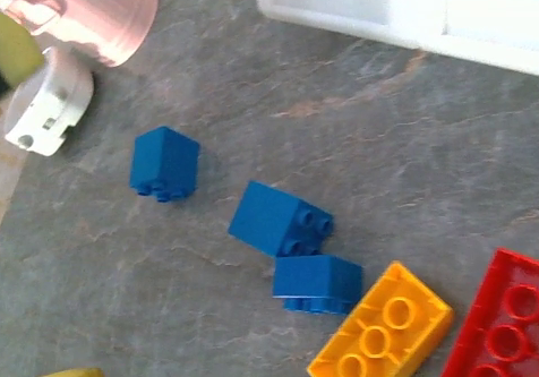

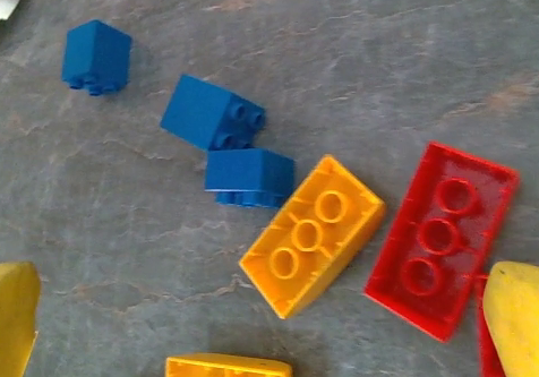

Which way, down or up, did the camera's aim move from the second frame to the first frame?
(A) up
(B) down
A

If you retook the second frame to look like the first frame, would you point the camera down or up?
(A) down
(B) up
B

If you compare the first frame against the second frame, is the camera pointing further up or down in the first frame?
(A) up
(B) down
A

